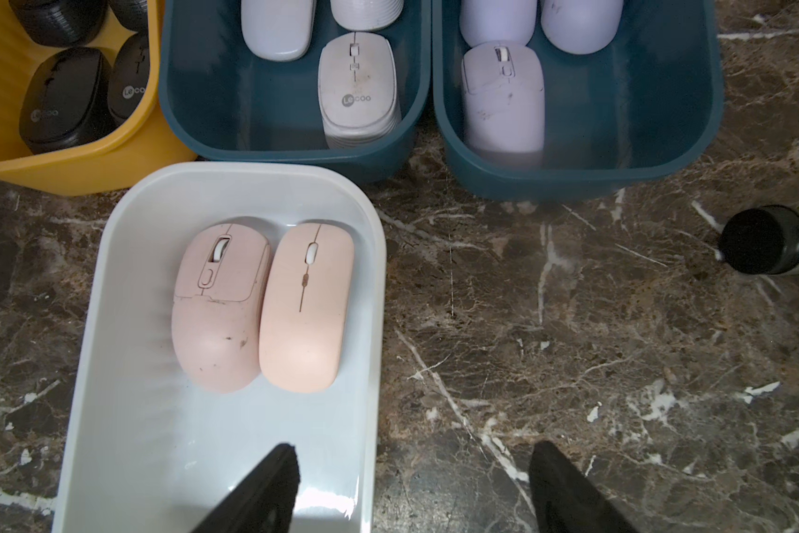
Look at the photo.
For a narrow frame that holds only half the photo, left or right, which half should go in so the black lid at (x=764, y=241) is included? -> right
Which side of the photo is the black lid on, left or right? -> right
